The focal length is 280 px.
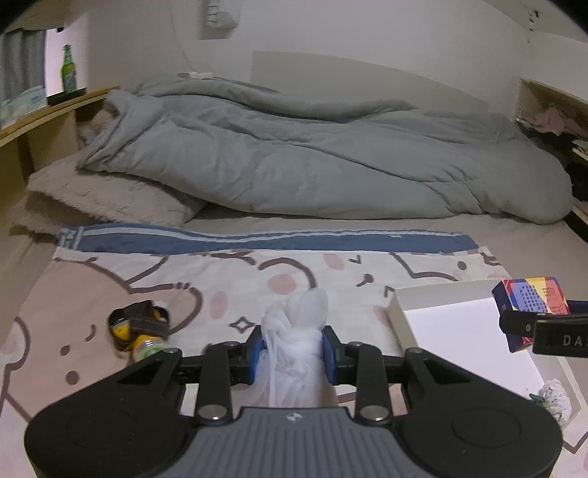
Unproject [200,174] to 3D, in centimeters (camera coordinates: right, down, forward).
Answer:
(-19.7, -20.0, 53.5)

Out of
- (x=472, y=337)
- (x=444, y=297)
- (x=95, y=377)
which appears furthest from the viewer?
(x=444, y=297)

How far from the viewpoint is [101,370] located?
296 millimetres

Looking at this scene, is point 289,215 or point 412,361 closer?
point 412,361

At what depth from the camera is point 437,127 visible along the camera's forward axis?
0.82 metres

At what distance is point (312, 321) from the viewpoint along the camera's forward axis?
134 mm

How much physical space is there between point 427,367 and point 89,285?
51.5 centimetres

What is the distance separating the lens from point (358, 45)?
81.2 centimetres

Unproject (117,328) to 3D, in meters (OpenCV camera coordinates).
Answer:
(-0.244, 0.084, 0.317)

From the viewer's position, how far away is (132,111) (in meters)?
0.44

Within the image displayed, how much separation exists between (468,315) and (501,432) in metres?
0.47

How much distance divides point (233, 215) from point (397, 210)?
1.357ft

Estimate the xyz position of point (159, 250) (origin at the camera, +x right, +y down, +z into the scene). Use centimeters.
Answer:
(-25.6, -3.4, 48.1)

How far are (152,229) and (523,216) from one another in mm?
1170

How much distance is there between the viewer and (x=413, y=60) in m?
0.85

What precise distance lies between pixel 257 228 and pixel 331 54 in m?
0.82

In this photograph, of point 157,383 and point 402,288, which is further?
point 402,288

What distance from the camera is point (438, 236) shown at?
0.61 meters

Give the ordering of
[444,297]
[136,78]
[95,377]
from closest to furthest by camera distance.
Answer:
[95,377] → [444,297] → [136,78]

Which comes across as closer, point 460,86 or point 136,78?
point 136,78

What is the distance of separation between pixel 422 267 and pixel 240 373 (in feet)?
1.62

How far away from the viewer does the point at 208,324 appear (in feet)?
1.27

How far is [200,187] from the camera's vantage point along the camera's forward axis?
0.55m
